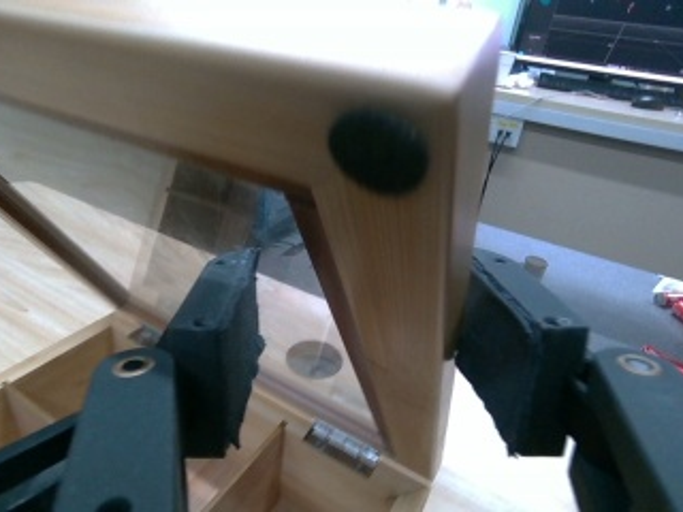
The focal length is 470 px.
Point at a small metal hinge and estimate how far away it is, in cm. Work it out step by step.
Position in the image: (344, 444)
Opposite edges: (311, 429), (376, 465)
Span in pixels = √((376 - 311)² + (465 - 429)²) = 74 px
Actual span ≈ 3.7 cm
Depth = focal length · actual span / span in pixels = 470 · 3.7 / 74 = 23.5 cm
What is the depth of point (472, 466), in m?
0.32
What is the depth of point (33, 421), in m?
0.25
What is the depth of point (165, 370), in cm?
6.7
